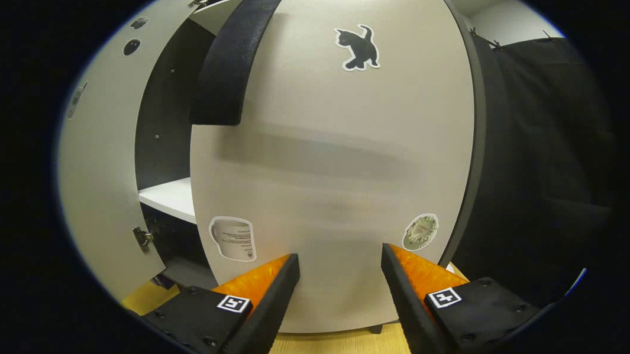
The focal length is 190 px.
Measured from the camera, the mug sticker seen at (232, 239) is 141 millimetres away.
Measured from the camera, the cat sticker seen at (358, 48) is 108 millimetres away.
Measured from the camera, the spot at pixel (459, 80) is 113 millimetres away.
